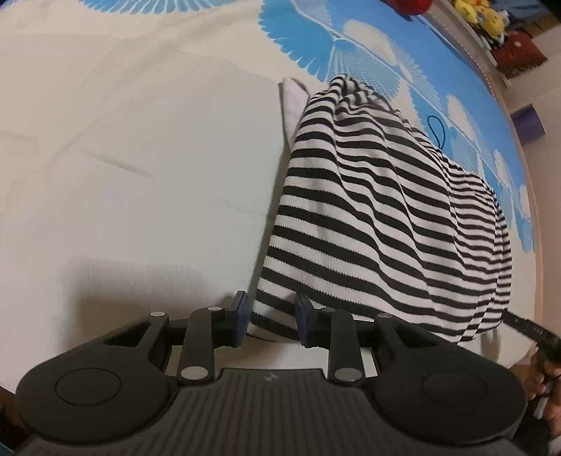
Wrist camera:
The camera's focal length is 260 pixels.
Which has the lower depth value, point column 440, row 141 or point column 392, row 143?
Point column 392, row 143
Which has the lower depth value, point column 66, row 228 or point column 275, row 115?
Point column 66, row 228
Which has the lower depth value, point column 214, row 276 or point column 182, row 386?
Point column 182, row 386
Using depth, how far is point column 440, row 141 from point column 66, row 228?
About 56.8 cm
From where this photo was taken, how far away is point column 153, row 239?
About 18.2 cm
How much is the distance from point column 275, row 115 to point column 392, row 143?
About 12.2 cm
